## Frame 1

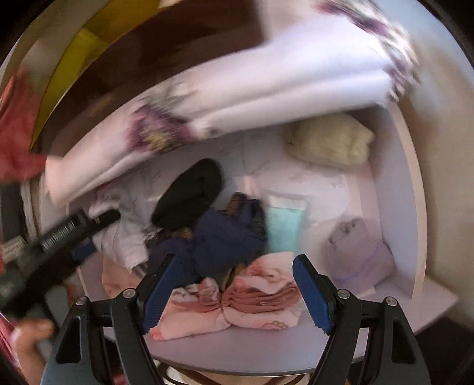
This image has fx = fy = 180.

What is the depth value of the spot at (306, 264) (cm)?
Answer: approx. 9.3 centimeters
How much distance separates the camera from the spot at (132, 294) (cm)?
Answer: approx. 6.4 centimeters
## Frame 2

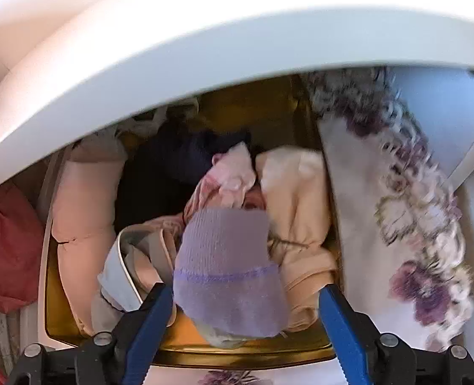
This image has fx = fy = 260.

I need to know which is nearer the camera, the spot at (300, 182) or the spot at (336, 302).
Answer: the spot at (336, 302)
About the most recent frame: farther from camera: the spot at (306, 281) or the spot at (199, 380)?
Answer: the spot at (199, 380)
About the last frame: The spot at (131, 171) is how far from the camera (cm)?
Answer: approx. 26.7 centimeters
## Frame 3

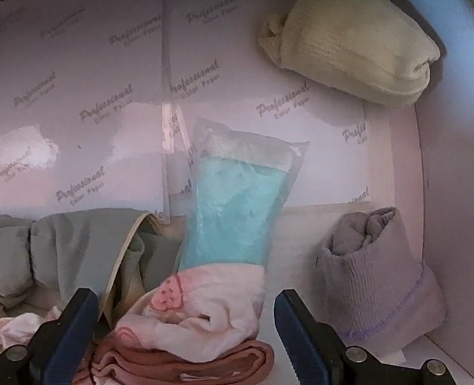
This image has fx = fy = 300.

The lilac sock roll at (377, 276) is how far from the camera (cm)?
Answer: approx. 18.8 centimeters
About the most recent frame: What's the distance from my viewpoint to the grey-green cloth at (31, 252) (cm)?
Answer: approx. 18.3 centimeters
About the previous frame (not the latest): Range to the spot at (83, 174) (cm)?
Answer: approx. 22.9 centimeters
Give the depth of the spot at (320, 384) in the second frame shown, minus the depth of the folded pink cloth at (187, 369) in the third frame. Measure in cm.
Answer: 2.4 centimeters
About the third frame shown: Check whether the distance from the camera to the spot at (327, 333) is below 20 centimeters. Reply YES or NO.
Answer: YES
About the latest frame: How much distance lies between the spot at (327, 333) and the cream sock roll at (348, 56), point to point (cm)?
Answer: approx. 16.1 centimeters
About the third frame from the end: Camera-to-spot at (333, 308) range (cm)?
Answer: approx. 6.0 centimeters
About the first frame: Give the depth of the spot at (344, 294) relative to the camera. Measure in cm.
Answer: approx. 6.5 centimeters
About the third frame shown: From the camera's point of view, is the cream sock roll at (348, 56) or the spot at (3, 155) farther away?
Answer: the spot at (3, 155)
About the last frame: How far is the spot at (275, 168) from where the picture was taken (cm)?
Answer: approx. 19.3 centimeters
